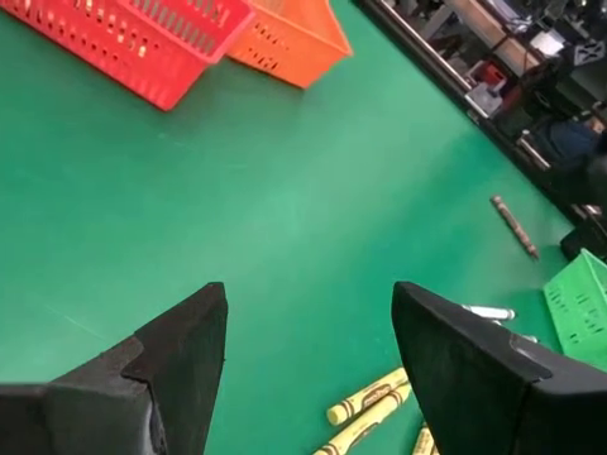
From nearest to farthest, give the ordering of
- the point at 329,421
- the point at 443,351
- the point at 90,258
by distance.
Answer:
the point at 443,351, the point at 90,258, the point at 329,421

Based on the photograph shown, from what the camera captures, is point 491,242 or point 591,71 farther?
point 591,71

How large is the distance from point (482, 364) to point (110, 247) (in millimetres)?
169

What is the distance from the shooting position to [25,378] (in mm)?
139

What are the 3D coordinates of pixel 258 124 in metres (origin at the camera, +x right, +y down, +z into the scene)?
(-0.036, -0.080, 0.319)

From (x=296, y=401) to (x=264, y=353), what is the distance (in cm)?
2.8

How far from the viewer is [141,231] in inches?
7.97

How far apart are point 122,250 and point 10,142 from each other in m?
0.075

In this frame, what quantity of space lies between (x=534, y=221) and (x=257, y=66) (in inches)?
16.94

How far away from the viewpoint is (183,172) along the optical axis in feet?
0.796

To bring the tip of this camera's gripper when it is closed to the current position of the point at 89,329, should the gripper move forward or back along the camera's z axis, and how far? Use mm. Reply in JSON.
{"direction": "forward", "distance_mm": 52}

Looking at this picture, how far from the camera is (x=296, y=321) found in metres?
0.231

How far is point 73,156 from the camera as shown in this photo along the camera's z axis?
0.203 meters

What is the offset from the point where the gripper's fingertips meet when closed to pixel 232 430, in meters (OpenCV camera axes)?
(-0.032, 0.068, 0.065)

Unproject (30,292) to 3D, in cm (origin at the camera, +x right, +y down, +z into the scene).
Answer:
(-11.0, 2.6, 15.6)

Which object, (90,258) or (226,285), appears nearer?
(90,258)

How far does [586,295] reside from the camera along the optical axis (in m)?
0.388

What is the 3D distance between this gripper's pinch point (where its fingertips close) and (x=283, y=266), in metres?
0.139

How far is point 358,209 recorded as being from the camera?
33.4 centimetres

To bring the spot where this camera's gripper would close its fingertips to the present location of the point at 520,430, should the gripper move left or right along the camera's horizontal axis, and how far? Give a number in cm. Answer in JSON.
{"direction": "right", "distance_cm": 3.0}

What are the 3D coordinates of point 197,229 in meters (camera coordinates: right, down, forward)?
(-0.059, 0.001, 0.225)

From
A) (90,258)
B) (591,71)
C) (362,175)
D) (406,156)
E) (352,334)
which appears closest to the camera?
(90,258)

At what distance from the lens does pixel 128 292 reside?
7.10 inches

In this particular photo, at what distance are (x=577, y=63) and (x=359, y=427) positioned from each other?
600 millimetres

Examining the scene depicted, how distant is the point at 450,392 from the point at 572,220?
71.1cm

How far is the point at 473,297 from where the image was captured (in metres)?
0.363
